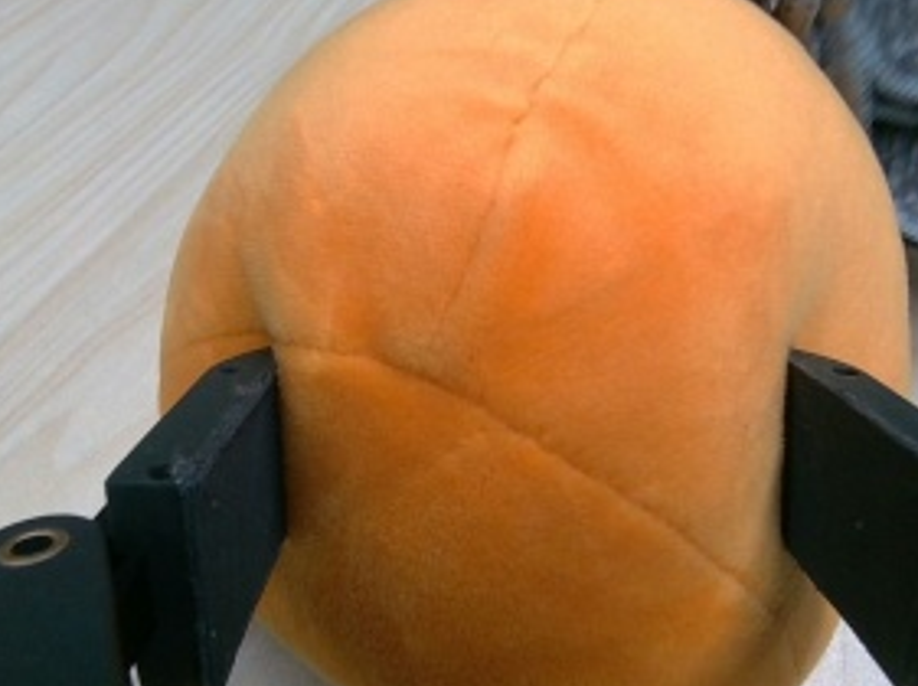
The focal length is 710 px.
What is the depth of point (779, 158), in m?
0.08
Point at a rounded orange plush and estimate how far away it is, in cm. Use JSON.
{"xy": [543, 217], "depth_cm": 7.7}
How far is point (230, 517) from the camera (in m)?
0.07
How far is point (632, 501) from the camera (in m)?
0.08
